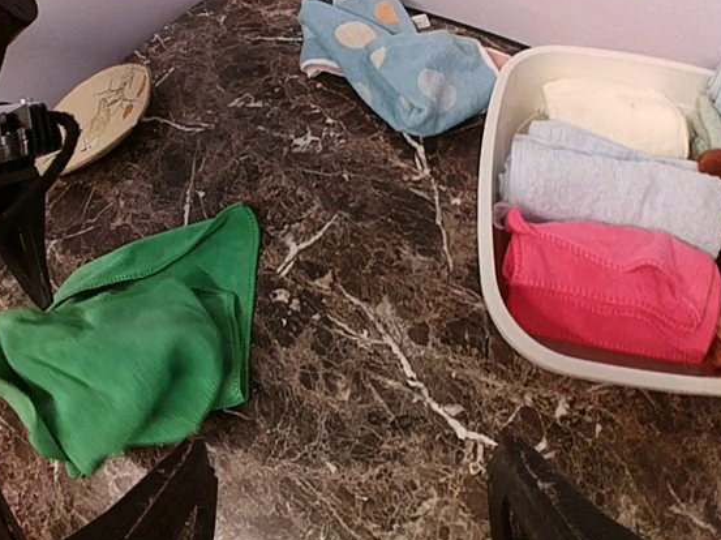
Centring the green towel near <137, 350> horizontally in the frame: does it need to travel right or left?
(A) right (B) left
(A)
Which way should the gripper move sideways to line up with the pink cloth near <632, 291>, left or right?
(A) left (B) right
(B)
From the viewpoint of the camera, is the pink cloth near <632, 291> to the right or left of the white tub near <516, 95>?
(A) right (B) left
(A)
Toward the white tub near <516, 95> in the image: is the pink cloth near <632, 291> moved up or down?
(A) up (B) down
(A)
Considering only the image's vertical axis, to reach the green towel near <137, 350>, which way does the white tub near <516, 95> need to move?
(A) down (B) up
(A)
